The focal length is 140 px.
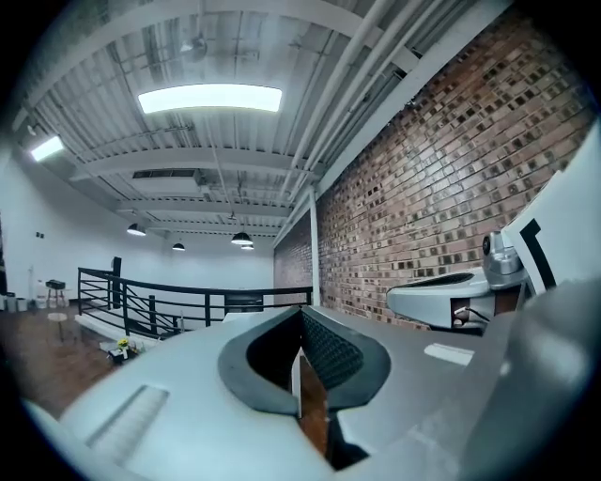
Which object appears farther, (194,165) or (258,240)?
(258,240)

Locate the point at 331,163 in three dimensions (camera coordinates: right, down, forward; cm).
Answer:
(52.8, -122.9, 220.2)

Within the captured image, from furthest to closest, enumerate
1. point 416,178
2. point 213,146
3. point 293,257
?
point 293,257, point 213,146, point 416,178

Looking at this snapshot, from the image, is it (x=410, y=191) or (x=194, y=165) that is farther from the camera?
(x=194, y=165)

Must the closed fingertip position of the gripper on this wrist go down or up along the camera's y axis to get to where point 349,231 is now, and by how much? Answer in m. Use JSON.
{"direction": "up", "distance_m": 0.114}

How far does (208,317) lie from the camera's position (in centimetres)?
154.8

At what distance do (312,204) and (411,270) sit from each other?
1632mm

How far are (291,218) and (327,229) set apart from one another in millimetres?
1716

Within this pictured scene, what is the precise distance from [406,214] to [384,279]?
1.733 ft

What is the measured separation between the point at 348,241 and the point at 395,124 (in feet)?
3.98

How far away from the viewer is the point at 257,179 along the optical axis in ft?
8.96

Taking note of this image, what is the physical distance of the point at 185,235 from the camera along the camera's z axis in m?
5.10

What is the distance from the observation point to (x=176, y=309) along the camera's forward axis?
469.1 cm

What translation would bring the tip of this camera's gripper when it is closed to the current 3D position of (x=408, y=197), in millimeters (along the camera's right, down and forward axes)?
(755, -331, 731)

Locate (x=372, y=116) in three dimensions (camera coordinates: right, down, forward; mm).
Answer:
(734, -1229, 1102)

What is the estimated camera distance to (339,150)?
6.457 feet

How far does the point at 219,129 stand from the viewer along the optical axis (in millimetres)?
1489

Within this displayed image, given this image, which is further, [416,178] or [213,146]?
[213,146]

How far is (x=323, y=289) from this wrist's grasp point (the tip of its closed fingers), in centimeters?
204.6

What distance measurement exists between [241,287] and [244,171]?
448.7 cm

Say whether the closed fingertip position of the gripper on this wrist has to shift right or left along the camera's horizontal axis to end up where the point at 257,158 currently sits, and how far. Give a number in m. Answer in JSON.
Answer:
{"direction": "left", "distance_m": 0.657}

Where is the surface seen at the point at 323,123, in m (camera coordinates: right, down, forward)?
(0.302, -1.491, 1.562)

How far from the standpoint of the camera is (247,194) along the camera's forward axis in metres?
3.28

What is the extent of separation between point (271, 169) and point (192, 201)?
276.8 cm

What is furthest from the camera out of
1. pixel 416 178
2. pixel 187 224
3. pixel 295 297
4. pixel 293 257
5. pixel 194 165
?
pixel 187 224

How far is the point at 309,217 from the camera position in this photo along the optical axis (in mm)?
2730

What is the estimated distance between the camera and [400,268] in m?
0.89
